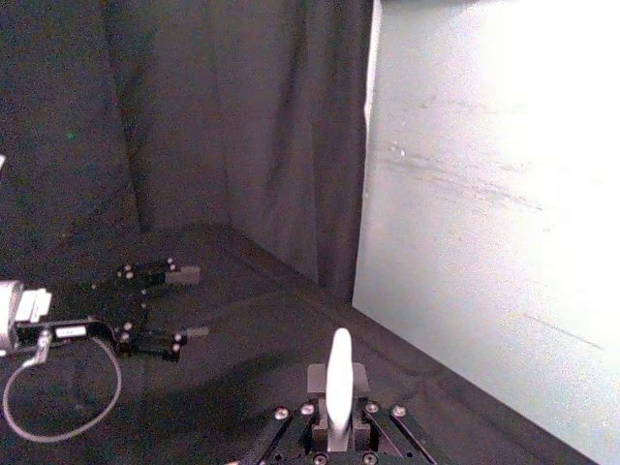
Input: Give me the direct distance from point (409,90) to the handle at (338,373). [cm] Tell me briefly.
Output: Roughly 72.5cm in a straight line.
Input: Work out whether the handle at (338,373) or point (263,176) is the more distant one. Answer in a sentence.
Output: That would be point (263,176).
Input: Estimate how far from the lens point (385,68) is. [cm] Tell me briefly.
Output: About 78.8cm.
